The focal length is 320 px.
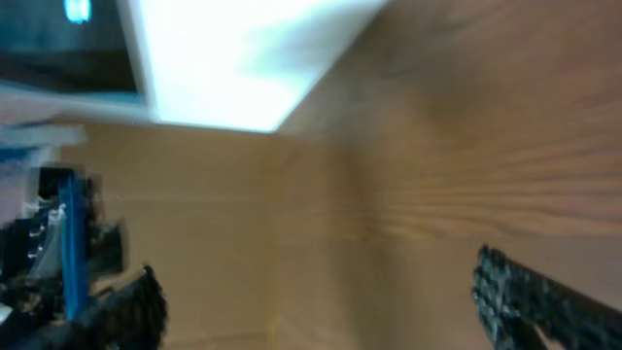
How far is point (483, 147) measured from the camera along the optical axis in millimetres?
309

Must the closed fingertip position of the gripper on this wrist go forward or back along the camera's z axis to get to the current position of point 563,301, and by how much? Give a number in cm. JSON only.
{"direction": "back", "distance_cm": 2.9}

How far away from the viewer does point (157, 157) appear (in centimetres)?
90.5

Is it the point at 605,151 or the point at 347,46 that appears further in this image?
the point at 347,46

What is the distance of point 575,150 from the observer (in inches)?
9.28

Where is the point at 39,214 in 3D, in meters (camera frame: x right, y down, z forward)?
(-0.265, 0.040, 0.308)

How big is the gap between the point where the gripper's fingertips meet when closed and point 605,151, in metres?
0.248

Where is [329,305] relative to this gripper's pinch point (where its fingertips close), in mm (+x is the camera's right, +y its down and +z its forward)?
(42, 216, 502)

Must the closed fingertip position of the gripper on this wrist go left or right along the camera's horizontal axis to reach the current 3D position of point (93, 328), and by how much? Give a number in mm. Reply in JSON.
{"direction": "left", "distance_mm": 47}

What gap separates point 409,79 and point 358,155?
0.512 feet

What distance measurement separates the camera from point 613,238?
21.3 cm

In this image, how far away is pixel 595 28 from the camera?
22.8 centimetres

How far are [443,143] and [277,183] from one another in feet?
2.174

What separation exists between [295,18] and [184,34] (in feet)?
0.659

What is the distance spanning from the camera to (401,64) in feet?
1.427

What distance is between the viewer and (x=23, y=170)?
74.7cm

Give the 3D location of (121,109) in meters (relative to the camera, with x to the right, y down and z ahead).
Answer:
(-0.487, -0.168, 0.820)

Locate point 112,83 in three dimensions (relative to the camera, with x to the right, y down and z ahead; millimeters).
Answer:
(-480, -222, 767)

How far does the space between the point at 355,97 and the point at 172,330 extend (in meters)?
0.771

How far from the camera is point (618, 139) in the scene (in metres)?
0.213

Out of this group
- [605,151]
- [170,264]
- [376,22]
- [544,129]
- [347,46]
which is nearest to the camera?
[605,151]

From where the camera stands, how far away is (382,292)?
0.447 m

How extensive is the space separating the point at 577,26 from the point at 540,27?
0.028 metres

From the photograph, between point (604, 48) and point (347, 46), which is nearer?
point (604, 48)

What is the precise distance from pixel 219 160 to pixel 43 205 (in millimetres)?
657

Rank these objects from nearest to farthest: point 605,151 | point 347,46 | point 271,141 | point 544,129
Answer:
point 605,151
point 544,129
point 347,46
point 271,141

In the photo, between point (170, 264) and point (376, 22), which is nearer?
point (376, 22)
